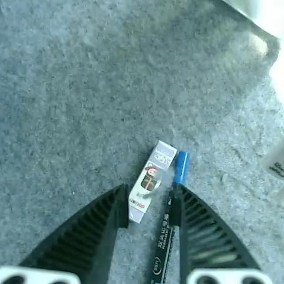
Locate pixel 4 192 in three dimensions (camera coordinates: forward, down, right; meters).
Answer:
(0.191, 0.035, -0.097)

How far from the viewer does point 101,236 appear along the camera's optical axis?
0.312 feet

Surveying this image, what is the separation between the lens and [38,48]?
0.217 metres

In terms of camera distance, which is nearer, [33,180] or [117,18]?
[33,180]

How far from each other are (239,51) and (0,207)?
0.230m

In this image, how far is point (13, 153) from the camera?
0.648 feet

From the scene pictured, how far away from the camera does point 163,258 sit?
19.1 cm

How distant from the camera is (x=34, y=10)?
0.736 feet

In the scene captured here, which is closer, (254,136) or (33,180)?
(33,180)

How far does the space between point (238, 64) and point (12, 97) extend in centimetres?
19.0

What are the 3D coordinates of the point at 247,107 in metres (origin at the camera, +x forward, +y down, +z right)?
(0.228, -0.030, 0.091)

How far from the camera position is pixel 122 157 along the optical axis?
0.676ft

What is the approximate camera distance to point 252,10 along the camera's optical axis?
0.251 metres

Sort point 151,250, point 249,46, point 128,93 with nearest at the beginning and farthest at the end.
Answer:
point 151,250
point 128,93
point 249,46

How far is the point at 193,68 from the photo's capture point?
23.0 cm

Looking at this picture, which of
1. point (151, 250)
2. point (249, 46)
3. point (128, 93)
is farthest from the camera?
point (249, 46)

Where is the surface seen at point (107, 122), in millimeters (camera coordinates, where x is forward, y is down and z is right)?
(211, -15, -28)

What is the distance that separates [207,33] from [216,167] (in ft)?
0.395

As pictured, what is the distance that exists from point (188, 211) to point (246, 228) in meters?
0.120

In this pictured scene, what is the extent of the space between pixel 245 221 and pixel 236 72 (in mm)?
125

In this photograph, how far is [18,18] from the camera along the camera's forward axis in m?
0.221

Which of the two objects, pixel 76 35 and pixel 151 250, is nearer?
pixel 151 250
